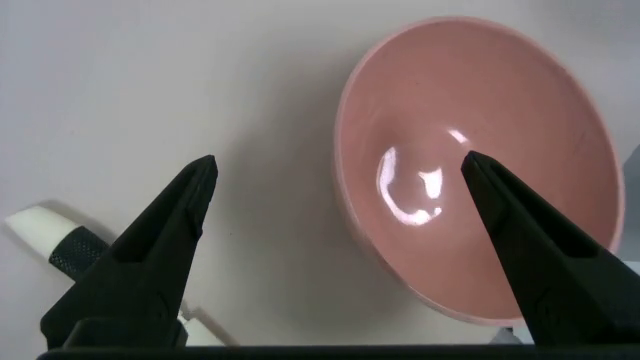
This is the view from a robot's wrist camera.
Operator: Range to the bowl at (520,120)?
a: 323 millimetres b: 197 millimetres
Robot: b
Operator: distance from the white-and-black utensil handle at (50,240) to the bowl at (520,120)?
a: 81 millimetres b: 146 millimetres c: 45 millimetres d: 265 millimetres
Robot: d
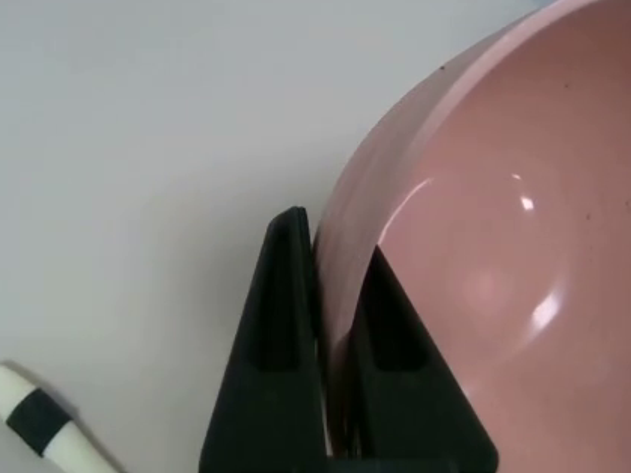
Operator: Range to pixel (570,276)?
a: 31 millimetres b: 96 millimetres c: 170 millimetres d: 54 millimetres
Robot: c
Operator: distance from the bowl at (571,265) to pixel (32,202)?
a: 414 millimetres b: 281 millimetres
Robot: b
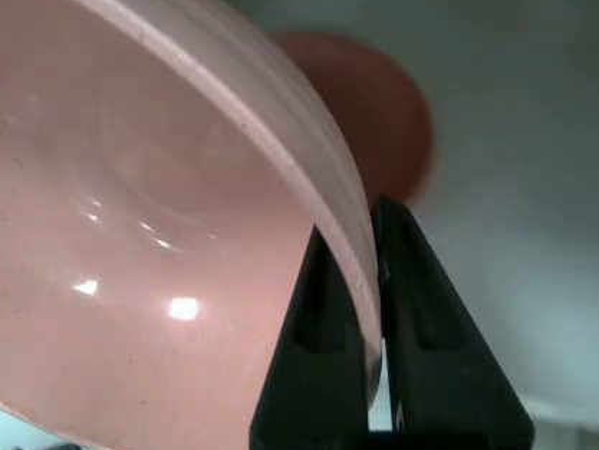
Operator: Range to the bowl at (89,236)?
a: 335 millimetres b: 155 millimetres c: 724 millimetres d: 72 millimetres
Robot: b
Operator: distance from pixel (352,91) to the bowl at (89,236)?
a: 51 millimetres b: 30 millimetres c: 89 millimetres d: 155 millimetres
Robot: d
